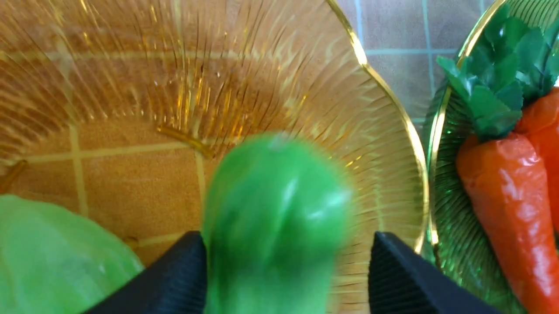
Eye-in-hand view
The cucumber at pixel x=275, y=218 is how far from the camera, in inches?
Roughly 4.7 inches from the viewpoint.
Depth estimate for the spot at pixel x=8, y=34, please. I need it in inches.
Depth: 5.3 inches.
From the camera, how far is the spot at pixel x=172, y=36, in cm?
About 15.7 centimetres from the camera.
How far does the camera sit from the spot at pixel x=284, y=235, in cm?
About 12.0 centimetres from the camera.
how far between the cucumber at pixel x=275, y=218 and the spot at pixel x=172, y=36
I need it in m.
I'd say 0.087 metres.
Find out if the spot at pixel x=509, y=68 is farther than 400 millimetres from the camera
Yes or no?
no
